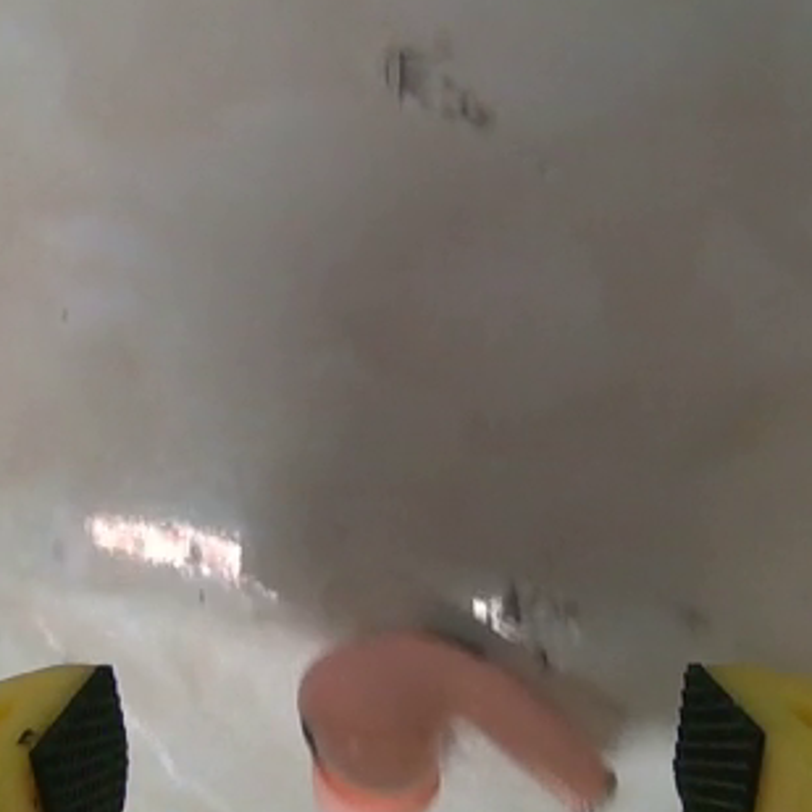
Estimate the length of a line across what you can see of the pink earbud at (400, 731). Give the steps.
Actual size ≈ 2.9 cm
Endpoints: (306, 740), (568, 716)
Size in the image = √((568 − 306)² + (740 − 716)²) = 263 px
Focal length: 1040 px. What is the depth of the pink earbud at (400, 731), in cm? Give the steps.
Distance from the camera = focal length × actual size / size in the image = 1040 × 2.9 / 263 = 11.5 cm
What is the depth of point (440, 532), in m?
0.11
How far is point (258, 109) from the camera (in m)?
0.10
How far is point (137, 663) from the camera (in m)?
0.12
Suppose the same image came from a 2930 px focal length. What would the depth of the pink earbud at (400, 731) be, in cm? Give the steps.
Distance from the camera = focal length × actual size / size in the image = 2930 × 2.9 / 263 = 32.3 cm
